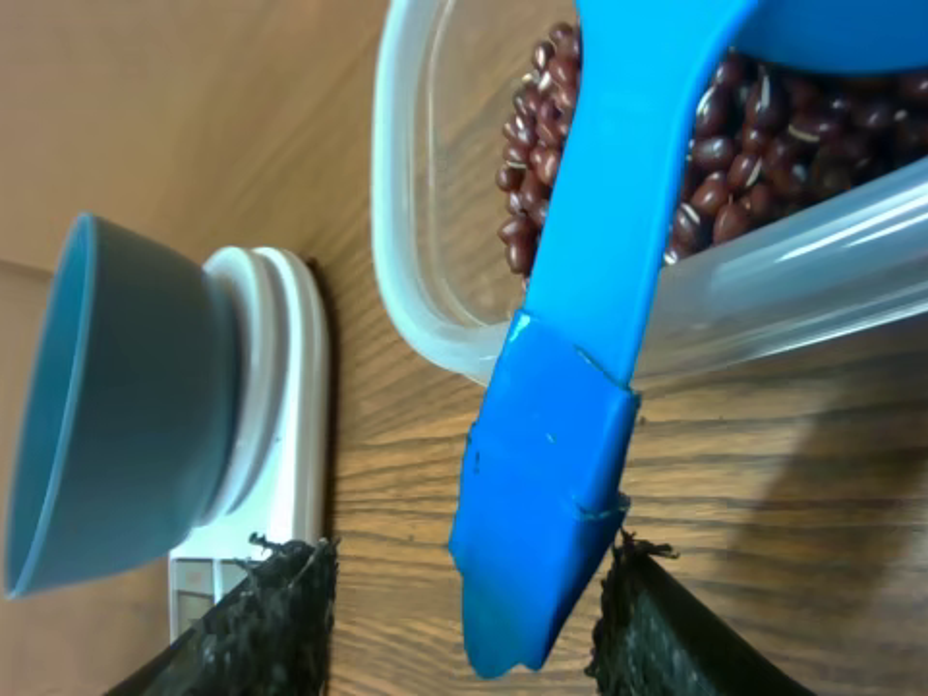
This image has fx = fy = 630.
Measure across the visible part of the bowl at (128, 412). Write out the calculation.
Real size ≈ 13.7 cm
Edges: (99, 577), (162, 247)
Size in the image = √((162 − 99)² + (577 − 247)²) = 336 px
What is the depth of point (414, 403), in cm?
23.8
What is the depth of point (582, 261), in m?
0.068
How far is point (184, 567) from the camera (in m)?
0.335
